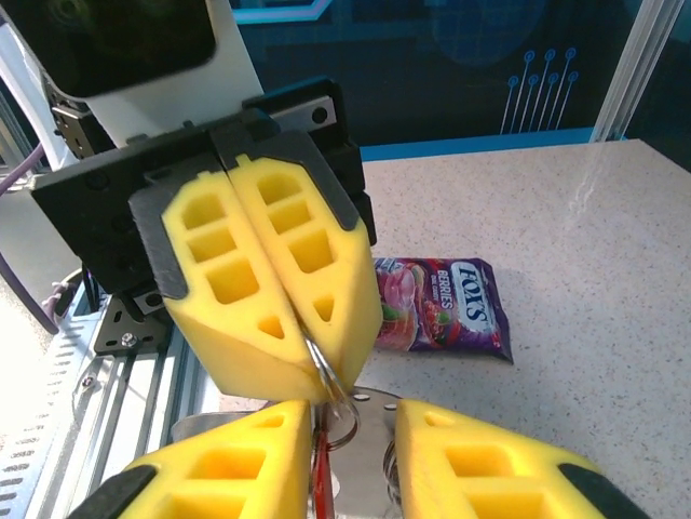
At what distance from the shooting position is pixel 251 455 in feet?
0.23

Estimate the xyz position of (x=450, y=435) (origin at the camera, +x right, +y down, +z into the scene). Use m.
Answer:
(0.018, 0.030, 0.073)

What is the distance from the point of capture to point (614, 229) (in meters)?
0.55

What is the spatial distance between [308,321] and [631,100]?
2.864 ft

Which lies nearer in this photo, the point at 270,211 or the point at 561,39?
the point at 270,211

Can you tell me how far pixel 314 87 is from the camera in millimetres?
148

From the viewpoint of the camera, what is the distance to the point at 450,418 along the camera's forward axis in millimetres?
79

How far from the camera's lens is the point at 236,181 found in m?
0.11

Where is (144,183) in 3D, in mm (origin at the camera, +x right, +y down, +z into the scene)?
(-61, -24, 126)

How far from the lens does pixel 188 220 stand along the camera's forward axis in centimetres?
10.8

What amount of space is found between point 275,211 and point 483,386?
0.33m

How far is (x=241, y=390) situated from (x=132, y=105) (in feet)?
0.30

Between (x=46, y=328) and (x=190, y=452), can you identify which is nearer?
(x=190, y=452)

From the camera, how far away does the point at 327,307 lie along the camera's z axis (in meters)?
0.10

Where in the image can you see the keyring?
(326, 378)

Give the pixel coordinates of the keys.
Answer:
(321,476)

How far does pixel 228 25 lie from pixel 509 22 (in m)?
0.68

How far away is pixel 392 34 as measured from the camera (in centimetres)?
64.1

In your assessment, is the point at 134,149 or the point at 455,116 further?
the point at 455,116
